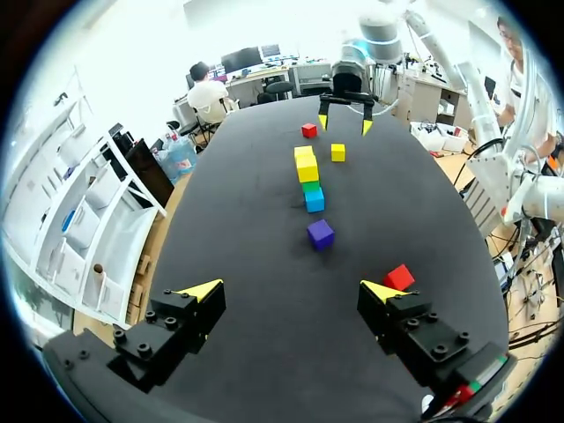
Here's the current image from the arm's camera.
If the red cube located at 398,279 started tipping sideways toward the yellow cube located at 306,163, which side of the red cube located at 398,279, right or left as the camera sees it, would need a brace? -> Left
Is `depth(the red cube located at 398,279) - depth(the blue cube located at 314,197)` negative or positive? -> Negative
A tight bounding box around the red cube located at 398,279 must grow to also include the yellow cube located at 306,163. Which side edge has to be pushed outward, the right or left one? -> Left
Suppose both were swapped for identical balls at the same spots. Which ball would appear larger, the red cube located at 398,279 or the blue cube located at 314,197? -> The red cube
